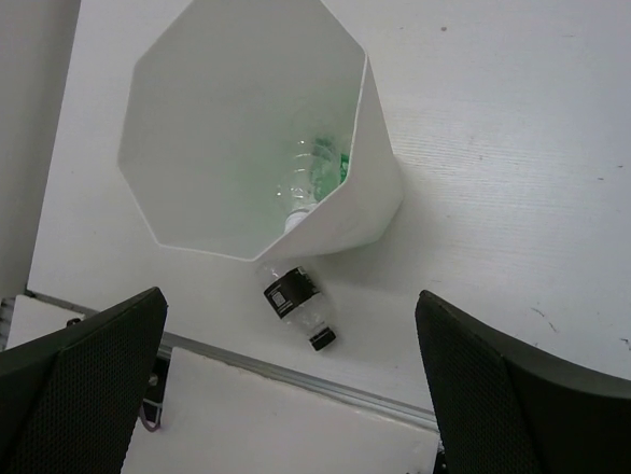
the surface at 572,442–the surface at 457,428 distance (m) = 0.050
sensor-to-surface at 87,41 distance (m) = 0.808
the surface at 417,410 distance from viewpoint (m) = 0.512
viewer distance to the surface at 95,412 (m) = 0.100
deeper of the surface at 572,442 and the surface at 434,195 = surface at 434,195
closer one (the surface at 179,232, the surface at 457,428) = surface at 457,428
real distance the surface at 417,410 to the surface at 434,195 (m) = 0.267
